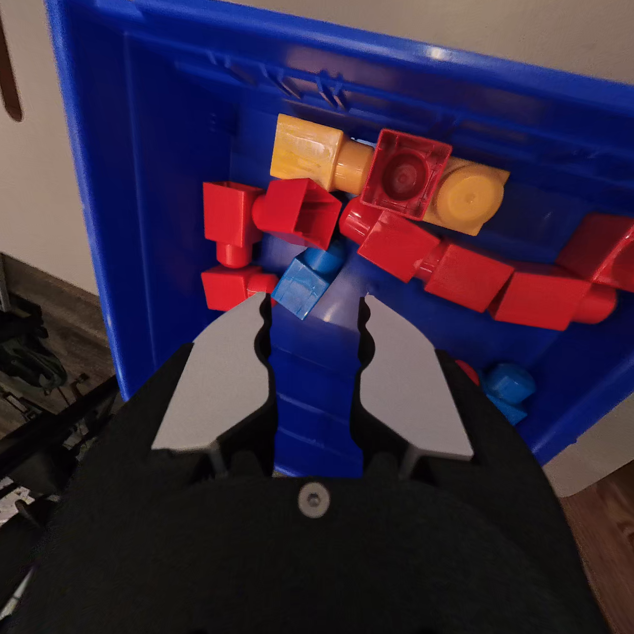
| the spot at pixel (435,455) depth estimate | 6.1 cm |
| distance between the spot at pixel (510,509) and the spot at pixel (456,85) | 10.9 cm |
| farther from viewpoint the spot at pixel (247,178) vs the spot at pixel (61,309) | The spot at pixel (61,309) |
| the spot at pixel (294,621) camera range | 3.7 cm |
| the spot at pixel (456,85) z-depth | 7.8 cm |
| depth diff the spot at pixel (179,358) - the spot at pixel (510,509) | 3.3 cm |
